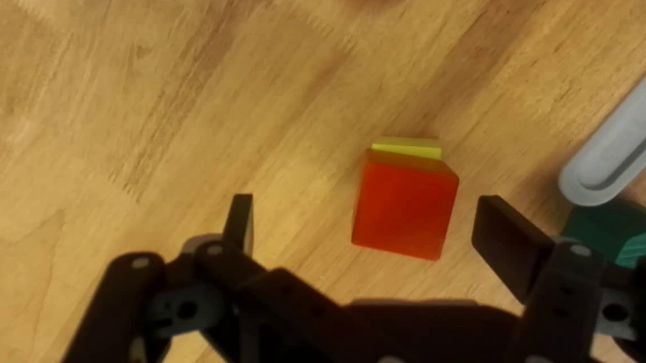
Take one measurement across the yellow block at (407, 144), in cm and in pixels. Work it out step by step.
Real size ≈ 2.8 cm
Endpoints: (376, 140), (441, 150)
Size in the image = √((441 - 376)² + (150 - 140)²) = 66 px
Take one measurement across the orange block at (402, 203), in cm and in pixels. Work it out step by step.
Real size ≈ 3.3 cm
Endpoints: (359, 195), (450, 213)
Size in the image = √((450 - 359)² + (213 - 195)²) = 93 px
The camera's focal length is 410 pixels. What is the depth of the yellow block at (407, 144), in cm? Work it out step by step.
Depth = focal length · real size / size in the image = 410 · 2.8 / 66 = 17.4 cm
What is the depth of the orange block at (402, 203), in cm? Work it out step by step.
Depth = focal length · real size / size in the image = 410 · 3.3 / 93 = 14.5 cm
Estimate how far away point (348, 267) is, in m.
0.216
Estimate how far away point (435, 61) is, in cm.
18.9
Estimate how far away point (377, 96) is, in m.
0.196
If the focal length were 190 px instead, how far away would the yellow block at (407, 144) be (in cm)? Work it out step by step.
Depth = focal length · real size / size in the image = 190 · 2.8 / 66 = 8.1 cm
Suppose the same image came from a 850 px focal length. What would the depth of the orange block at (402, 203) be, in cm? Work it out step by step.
Depth = focal length · real size / size in the image = 850 · 3.3 / 93 = 30.2 cm
